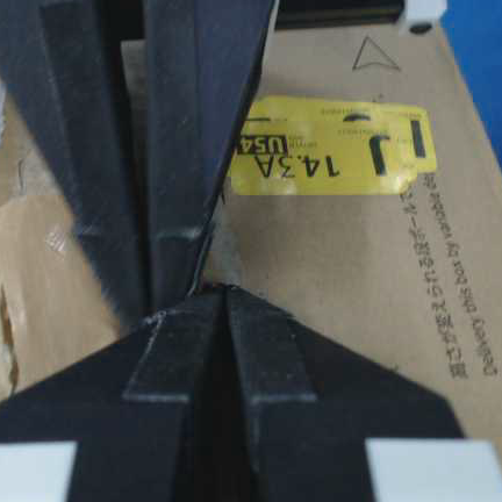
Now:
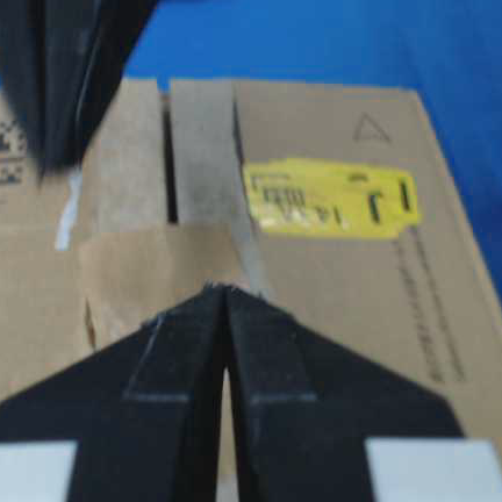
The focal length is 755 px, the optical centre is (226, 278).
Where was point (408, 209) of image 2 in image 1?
[422, 154]
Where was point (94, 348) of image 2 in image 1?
[8, 342]
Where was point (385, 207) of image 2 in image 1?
[392, 153]
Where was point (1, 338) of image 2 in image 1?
out of view
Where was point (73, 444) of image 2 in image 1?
on the gripper
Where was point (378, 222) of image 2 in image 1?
[382, 172]
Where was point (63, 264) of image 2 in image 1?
out of view
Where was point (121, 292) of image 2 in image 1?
[46, 266]
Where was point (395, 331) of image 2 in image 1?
[406, 314]
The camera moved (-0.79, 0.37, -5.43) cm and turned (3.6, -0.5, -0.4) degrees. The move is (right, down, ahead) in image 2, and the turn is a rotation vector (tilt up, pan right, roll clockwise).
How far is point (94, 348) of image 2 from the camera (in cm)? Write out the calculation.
Same point in image 1: (8, 342)
Lens distortion: small
Without the rotation = (8, 342) rotated by (-3.6, 0.5, 0.4) degrees = (13, 388)
Disparity in x = 13 − 94 = -81 px
Pixels from centre = 13 − 226 = -213 px
Depth = (focal length × move right − pixels from centre × move ahead) / disparity = (755 × (-0.79) − (-213) × (-5.43)) / (-81) = (-596.45 − 1156.59) / (-81) = -1753.04 / (-81) = 21.6 cm
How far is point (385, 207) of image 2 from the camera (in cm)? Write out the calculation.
Same point in image 1: (392, 153)
Lens distortion: small
Without the rotation = (392, 153) rotated by (-3.6, 0.5, 0.4) degrees = (398, 202)
Disparity in x = 398 − 385 = 13 px
Pixels from centre = 398 − 226 = 172 px
Depth = (focal length × move right − pixels from centre × move ahead) / disparity = (755 × (-0.79) − 172 × (-5.43)) / 13 = (-596.45 − (-933.96)) / 13 = 337.51 / 13 = 26.0 cm
